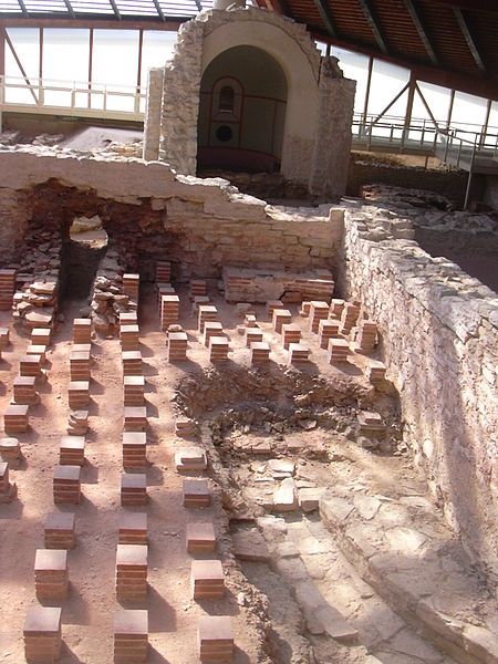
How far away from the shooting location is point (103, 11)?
22.7 m

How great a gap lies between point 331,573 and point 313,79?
12171 millimetres

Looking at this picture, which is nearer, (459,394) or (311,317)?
(459,394)

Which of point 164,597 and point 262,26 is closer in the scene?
point 164,597

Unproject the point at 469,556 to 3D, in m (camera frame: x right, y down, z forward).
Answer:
(1.71, 1.74, 5.89)

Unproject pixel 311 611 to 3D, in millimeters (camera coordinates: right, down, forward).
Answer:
(446, 1992, 5406)

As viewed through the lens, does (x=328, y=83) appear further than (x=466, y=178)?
No

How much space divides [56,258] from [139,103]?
504 inches

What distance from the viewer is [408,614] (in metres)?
5.49

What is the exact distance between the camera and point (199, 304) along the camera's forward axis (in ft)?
31.8

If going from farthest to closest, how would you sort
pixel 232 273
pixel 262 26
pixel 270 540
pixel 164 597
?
pixel 262 26, pixel 232 273, pixel 270 540, pixel 164 597

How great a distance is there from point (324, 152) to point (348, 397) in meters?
9.09

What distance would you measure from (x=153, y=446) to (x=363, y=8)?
52.9ft

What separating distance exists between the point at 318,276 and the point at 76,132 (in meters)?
13.9

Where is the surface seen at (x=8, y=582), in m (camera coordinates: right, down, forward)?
(-1.47, 1.53, 4.62)

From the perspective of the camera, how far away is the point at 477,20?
17062 mm

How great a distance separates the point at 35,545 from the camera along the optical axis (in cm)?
499

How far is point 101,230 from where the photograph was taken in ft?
48.6

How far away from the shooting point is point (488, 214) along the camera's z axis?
639 inches

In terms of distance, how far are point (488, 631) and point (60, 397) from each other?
13.5ft

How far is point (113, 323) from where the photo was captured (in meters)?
8.75

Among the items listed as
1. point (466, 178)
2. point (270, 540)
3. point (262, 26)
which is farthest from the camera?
point (466, 178)

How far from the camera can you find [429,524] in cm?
640
